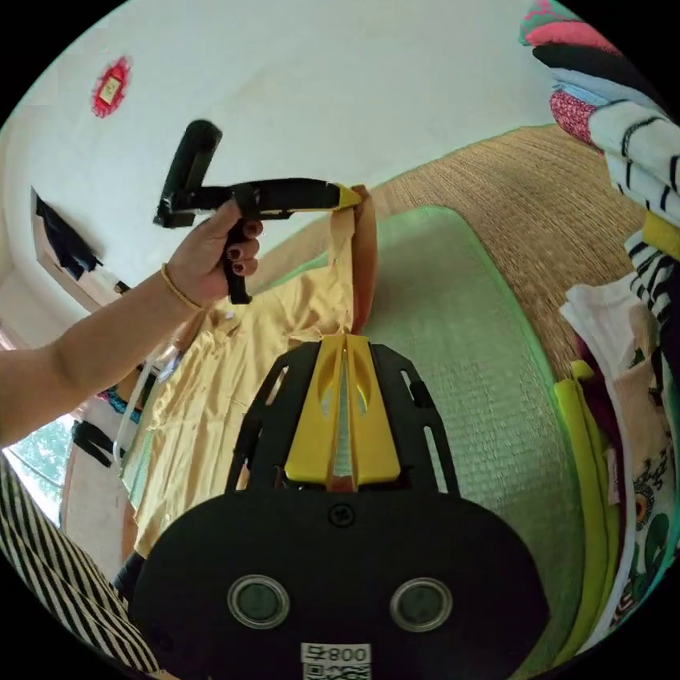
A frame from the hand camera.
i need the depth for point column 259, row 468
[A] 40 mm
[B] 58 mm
B
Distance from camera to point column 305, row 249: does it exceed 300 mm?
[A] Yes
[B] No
A
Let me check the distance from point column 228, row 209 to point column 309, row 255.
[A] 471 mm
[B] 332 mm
B
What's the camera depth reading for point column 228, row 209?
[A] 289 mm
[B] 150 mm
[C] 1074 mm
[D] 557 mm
B
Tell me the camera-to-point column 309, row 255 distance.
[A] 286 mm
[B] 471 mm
B
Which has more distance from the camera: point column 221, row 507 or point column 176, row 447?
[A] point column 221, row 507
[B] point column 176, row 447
B
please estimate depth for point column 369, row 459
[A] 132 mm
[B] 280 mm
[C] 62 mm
C
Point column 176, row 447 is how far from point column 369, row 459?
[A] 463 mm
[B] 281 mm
A
